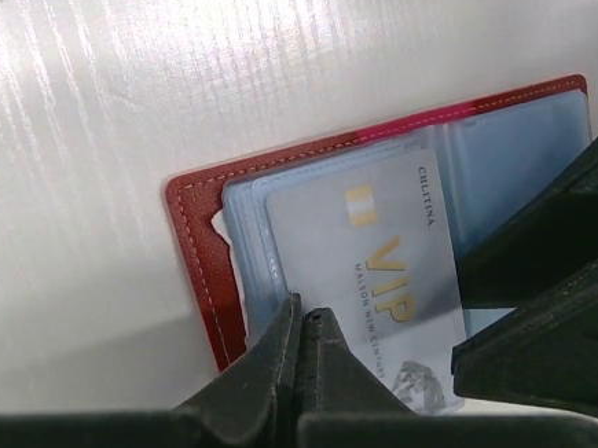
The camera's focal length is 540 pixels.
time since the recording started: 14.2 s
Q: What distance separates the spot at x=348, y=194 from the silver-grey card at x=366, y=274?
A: 0.024 meters
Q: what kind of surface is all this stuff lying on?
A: it's on a pale, whitish surface with faint streaks.
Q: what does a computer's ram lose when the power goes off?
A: the data stored in it
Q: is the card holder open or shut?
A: it's open, with its clear sleeves showing.
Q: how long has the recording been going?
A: 14.2 s
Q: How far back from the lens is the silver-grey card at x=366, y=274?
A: 0.156 meters
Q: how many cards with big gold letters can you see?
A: just one
